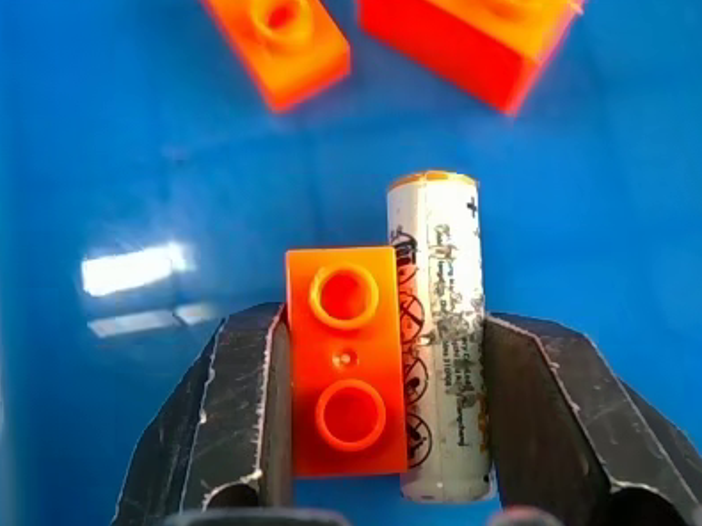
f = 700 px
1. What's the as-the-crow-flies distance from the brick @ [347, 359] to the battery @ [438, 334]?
1.5cm
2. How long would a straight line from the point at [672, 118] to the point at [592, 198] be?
2.1cm
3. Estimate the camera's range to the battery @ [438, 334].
10.7cm
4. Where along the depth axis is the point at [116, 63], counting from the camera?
12.1cm
